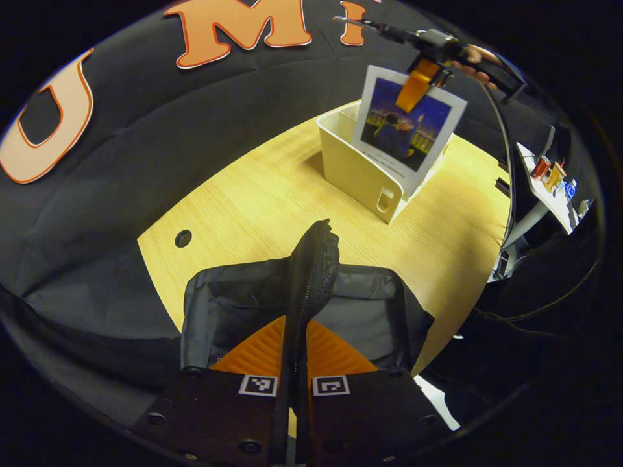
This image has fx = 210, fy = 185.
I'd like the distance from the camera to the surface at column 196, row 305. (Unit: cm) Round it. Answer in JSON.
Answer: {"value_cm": 33}
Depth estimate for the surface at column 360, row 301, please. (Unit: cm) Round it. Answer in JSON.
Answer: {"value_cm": 38}
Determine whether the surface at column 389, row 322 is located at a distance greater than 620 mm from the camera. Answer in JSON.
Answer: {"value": false}
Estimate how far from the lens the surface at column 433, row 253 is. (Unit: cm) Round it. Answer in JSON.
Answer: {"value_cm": 44}
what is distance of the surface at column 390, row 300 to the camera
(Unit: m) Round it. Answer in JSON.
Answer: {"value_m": 0.37}
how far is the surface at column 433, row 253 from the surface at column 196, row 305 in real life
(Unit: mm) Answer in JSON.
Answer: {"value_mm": 537}
